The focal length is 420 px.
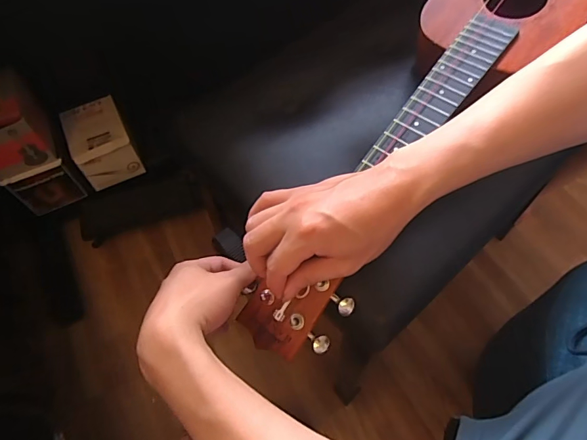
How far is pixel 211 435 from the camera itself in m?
0.25

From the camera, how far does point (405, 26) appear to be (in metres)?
0.56

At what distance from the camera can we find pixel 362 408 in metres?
0.79

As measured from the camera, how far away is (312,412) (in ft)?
2.59

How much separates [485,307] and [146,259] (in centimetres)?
79.2

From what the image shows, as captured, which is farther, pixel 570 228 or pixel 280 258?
pixel 570 228

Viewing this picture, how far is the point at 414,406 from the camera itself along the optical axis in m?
0.79

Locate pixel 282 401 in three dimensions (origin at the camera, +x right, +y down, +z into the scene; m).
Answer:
(-0.022, 0.350, 0.801)

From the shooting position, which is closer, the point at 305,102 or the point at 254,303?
the point at 254,303

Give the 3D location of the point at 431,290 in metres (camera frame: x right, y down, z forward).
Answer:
(0.125, 0.064, 0.378)

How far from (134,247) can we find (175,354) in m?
0.81

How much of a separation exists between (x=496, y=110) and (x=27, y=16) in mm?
817

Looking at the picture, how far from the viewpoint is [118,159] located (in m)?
0.92

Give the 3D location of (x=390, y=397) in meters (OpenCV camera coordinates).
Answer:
(0.186, 0.342, 0.800)

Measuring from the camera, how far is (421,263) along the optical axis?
37.5 cm

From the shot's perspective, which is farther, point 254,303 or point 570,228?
point 570,228

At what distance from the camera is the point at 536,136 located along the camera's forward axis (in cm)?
29.4

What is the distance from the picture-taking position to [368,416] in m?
0.78

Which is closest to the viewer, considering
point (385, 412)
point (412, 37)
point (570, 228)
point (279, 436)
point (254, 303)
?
point (279, 436)

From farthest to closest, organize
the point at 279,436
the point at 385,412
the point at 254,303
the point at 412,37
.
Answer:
1. the point at 385,412
2. the point at 412,37
3. the point at 254,303
4. the point at 279,436

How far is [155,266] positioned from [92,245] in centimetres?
15.5

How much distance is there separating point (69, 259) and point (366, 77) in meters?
0.82

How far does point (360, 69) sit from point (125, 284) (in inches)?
30.12
